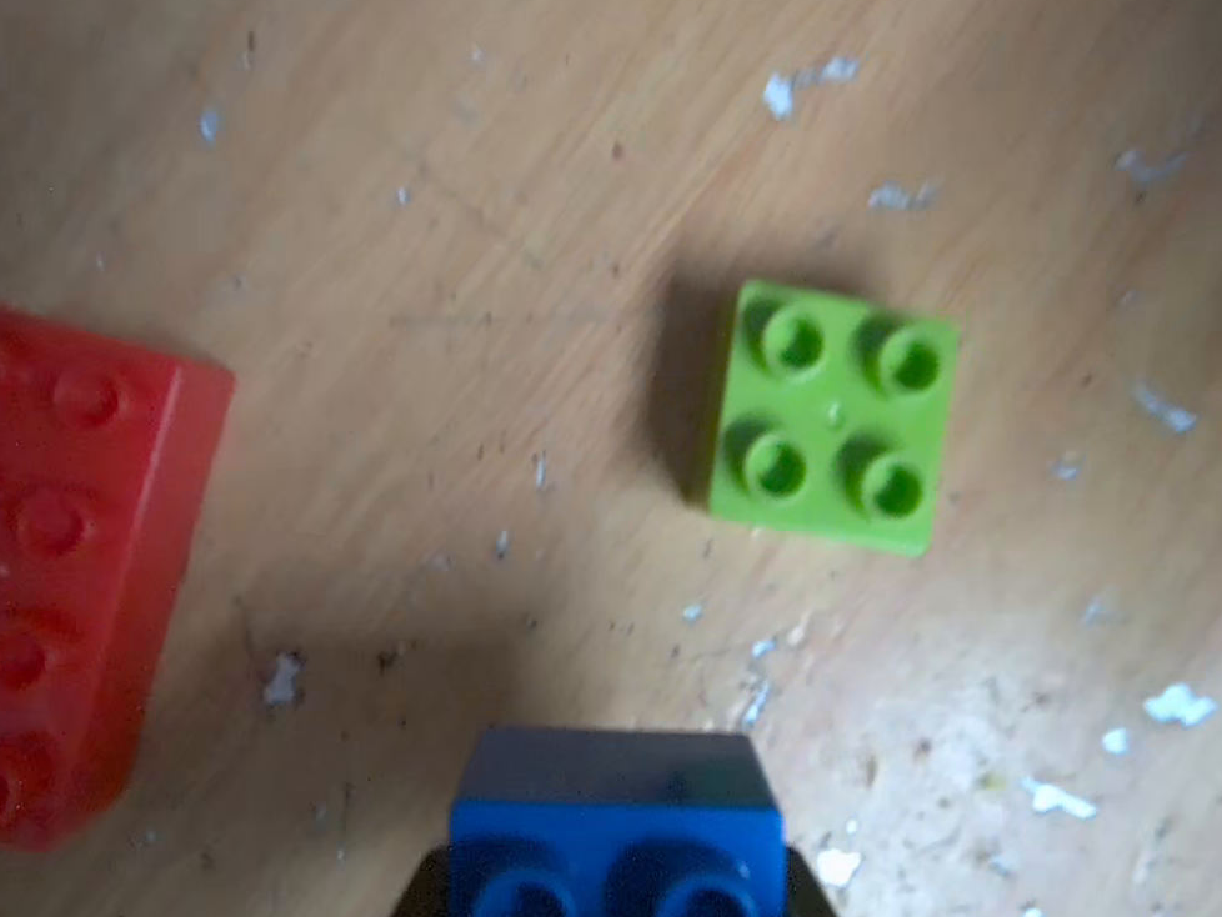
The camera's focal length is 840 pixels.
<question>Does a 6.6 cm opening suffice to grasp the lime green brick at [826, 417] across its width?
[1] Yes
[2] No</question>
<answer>1</answer>
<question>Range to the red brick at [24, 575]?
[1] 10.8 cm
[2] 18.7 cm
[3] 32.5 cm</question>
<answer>1</answer>
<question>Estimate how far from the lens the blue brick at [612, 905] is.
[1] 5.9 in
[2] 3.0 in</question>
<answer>2</answer>
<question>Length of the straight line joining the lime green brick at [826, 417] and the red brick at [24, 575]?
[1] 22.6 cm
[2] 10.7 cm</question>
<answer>2</answer>
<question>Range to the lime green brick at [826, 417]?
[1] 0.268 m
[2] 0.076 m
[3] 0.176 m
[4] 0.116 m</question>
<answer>4</answer>
